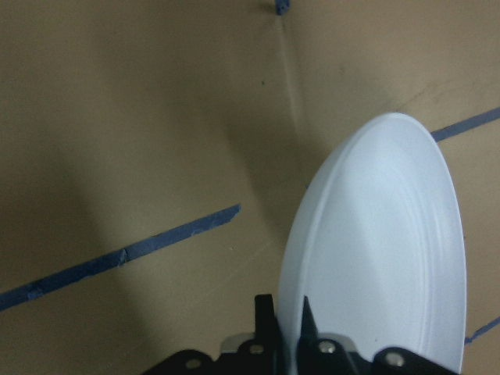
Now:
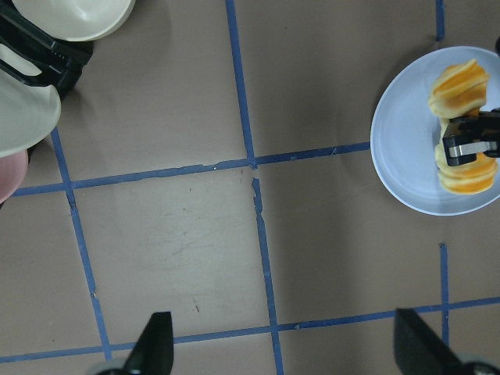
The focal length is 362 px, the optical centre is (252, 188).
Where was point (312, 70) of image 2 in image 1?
[19, 102]
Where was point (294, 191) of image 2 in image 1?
[59, 350]
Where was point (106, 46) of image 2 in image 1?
out of view
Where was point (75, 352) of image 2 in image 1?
out of view
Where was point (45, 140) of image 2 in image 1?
out of view
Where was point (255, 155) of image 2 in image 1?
out of view
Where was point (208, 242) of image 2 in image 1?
out of view
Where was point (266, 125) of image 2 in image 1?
out of view
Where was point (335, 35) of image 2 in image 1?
[56, 13]
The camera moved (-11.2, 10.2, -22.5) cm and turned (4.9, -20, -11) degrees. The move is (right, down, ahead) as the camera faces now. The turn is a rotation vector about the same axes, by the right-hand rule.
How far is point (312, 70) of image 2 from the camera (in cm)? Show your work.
In image 1: (19, 102)
Lens distortion: small
Corrected for the turn = (19, 102) rotated by (-4.9, 20, 11) degrees = (186, 118)
Disparity in x = 186 - 312 = -126 px
Pixels from centre = 186 - 252 = -66 px
Depth = (focal length * move right - pixels from centre * move ahead) / disparity = (362 * (-11.2) - (-66) * (-22.5)) / (-126) = (-4054.4 - 1485) / (-126) = -5539.4 / (-126) = 44.0 cm
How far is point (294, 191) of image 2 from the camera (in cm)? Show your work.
In image 1: (59, 350)
Lens distortion: small
Corrected for the turn = (59, 350) rotated by (-4.9, 20, 11) degrees = (170, 340)
Disparity in y = 340 - 191 = 149 px
Pixels from centre = 340 - 188 = 152 px
Depth = (focal length * move down - pixels from centre * move ahead) / disparity = (362 * 10.2 - 152 * (-22.5)) / 149 = (3692.4 - (-3420)) / 149 = 7112.4 / 149 = 47.7 cm
